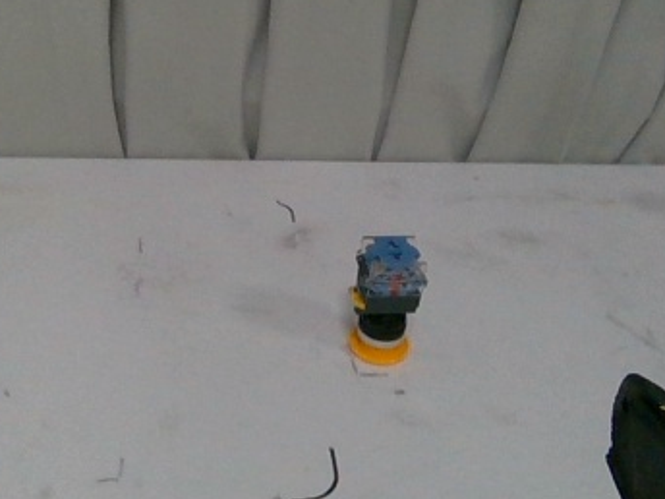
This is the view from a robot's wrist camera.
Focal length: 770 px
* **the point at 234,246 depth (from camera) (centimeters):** 57.7
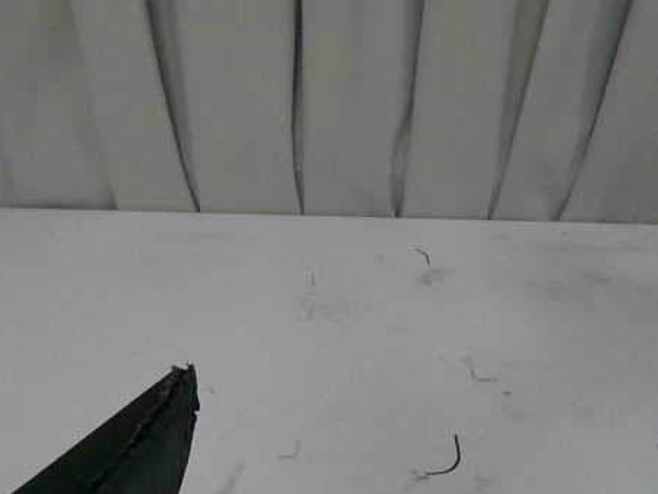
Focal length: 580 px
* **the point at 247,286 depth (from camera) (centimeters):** 57.5
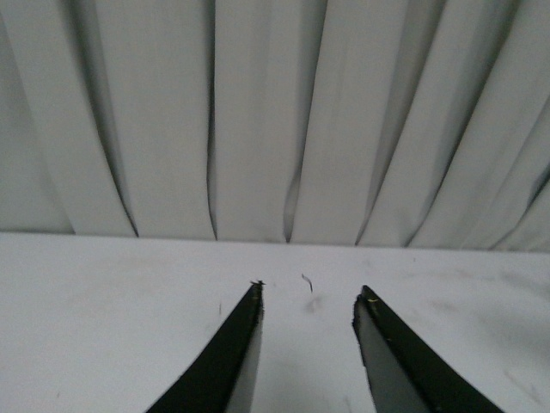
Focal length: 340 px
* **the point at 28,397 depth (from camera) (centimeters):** 32.2
